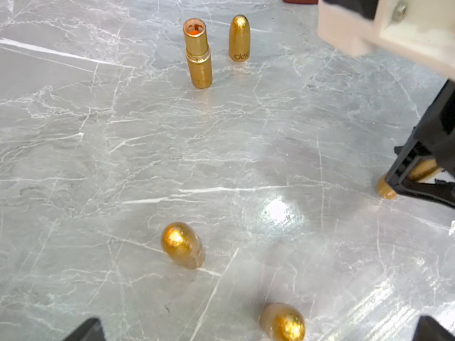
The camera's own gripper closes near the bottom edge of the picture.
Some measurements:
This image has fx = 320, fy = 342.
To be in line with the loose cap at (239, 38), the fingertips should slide 1.9 centimetres to the left.
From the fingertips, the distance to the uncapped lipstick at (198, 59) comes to 19.5 centimetres.
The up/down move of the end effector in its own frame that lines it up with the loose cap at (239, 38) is 4.8 centimetres up.
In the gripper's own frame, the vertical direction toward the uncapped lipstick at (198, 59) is up.
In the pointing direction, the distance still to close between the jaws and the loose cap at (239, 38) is 21.8 centimetres.
